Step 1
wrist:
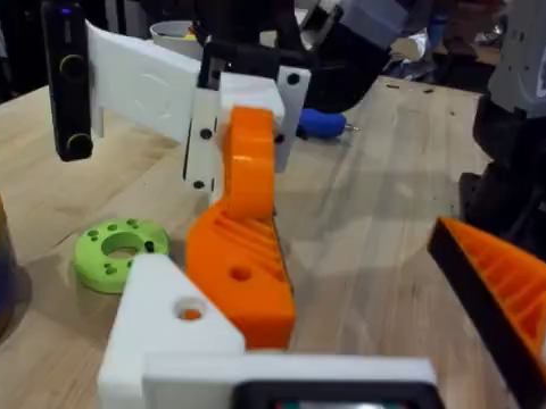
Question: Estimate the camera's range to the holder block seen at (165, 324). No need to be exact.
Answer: I'd estimate 134 mm.

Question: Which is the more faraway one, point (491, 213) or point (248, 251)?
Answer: Point (491, 213), I'd say.

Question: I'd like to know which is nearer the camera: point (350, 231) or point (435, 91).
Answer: Going with point (350, 231).

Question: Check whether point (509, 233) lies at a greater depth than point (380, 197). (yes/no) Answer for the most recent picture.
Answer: No.

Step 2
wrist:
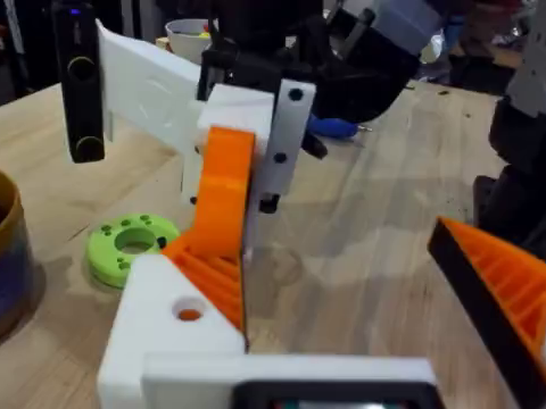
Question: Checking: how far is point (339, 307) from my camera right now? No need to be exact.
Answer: 371 mm.

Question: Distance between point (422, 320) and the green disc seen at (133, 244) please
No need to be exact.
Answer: 276 mm

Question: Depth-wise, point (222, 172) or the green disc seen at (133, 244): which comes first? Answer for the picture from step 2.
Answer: point (222, 172)

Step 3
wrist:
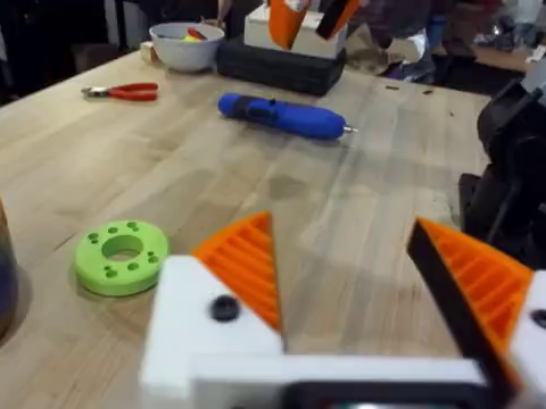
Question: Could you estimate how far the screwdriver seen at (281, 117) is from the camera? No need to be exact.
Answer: It's roughly 638 mm from the lens.

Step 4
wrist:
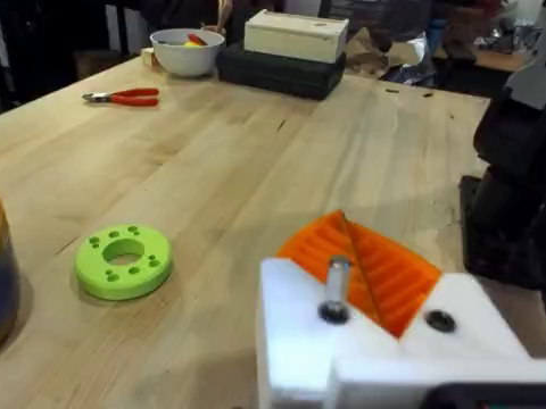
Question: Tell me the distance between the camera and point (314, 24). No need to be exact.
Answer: Roughly 825 mm from the viewpoint.

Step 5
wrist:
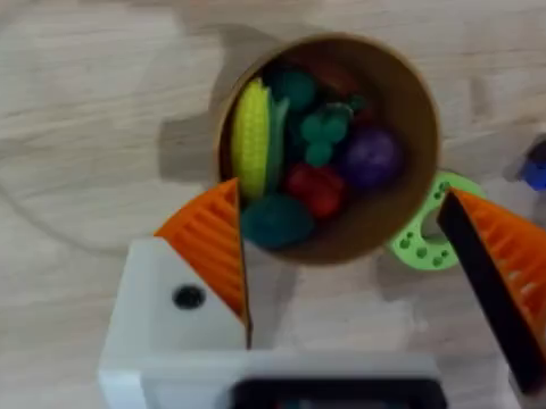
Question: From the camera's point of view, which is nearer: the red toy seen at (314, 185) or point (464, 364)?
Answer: Looks like the red toy seen at (314, 185).

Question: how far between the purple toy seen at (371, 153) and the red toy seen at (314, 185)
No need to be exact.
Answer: 45 mm

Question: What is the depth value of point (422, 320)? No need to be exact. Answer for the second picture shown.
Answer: Close to 370 mm.

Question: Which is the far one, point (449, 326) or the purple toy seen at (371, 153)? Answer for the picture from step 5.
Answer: Point (449, 326), by depth.

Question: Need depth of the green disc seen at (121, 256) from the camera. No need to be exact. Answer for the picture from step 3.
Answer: Its depth is about 391 mm.

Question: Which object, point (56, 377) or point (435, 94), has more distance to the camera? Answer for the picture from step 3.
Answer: The more distant is point (435, 94).

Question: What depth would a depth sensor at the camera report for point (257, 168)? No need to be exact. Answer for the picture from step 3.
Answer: That's 557 mm.

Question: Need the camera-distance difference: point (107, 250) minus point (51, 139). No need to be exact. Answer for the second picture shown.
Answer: That's about -194 mm.

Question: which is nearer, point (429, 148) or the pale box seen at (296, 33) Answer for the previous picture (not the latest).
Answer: point (429, 148)

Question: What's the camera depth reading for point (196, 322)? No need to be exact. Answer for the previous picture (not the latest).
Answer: It's 346 mm away.

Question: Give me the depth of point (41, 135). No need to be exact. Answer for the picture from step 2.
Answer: 564 mm.

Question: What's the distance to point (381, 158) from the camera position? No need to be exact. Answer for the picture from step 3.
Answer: Roughly 613 mm.

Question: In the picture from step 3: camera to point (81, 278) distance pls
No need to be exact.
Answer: Looks like 355 mm.

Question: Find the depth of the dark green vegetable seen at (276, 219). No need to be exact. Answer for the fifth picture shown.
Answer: Somewhere near 276 mm.

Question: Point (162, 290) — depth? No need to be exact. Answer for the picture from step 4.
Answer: Somewhere near 370 mm.

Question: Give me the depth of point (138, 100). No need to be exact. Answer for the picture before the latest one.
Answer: It's roughly 713 mm from the lens.

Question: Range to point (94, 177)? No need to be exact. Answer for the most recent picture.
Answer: Maybe 319 mm.

